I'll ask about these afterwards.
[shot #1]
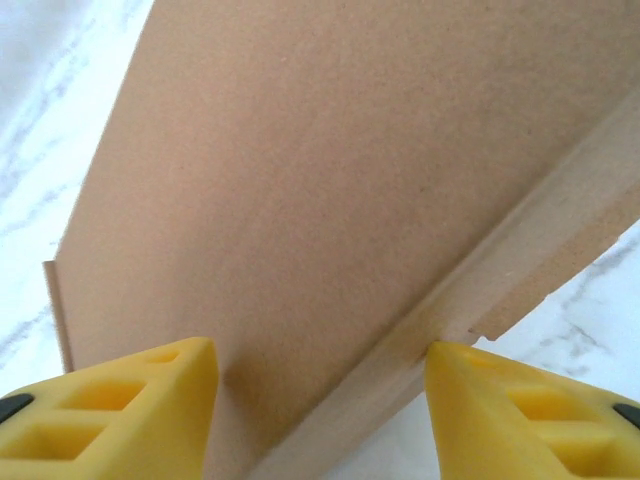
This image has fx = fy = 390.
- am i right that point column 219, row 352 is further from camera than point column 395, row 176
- Yes
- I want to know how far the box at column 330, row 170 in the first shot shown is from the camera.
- 0.085 m
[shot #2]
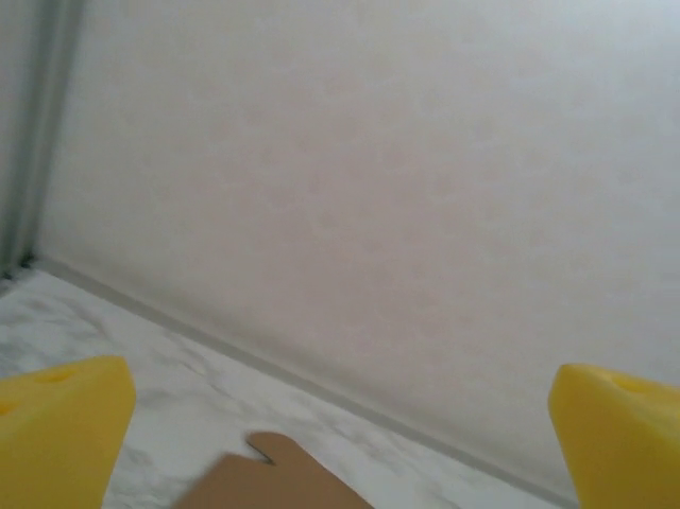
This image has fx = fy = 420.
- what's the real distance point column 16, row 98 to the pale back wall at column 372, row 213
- 0.400 m
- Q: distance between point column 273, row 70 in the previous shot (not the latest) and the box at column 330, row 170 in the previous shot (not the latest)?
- 0.036 m
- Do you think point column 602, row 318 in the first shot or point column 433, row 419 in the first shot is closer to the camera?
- Point column 433, row 419 in the first shot
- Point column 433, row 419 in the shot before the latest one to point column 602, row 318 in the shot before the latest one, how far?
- 0.088 m
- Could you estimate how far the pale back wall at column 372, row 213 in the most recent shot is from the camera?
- 0.491 m
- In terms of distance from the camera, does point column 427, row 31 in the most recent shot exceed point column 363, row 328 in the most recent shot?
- No
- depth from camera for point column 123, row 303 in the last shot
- 0.551 m
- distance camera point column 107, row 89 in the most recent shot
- 0.462 m
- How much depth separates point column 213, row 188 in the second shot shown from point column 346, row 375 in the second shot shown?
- 0.109 m
